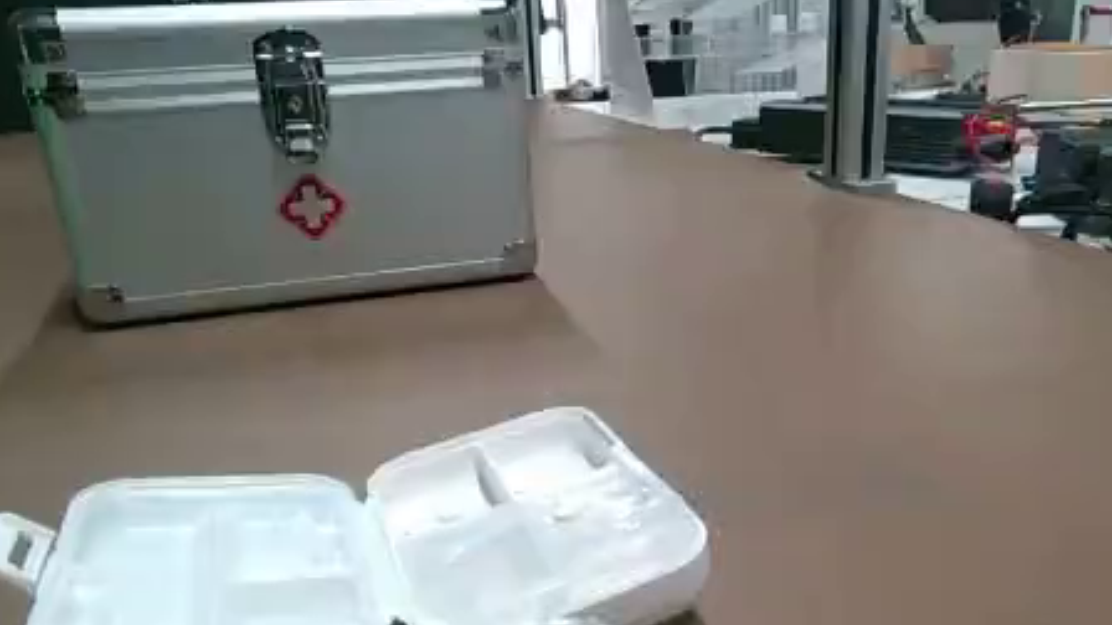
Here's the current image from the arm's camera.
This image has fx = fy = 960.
Is the silver first-aid case at (279, 145) too wide to fit between gripper fingers that open to 4 inches? Return a boolean.
True
When the medicine box at (353, 579) is moved over to the silver first-aid case at (279, 145), does it end up farther from the camera or closer to it?
Farther
With respect to the image's vertical axis, is the medicine box at (353, 579) displaced down or up from the silver first-aid case at (279, 145)?
Down
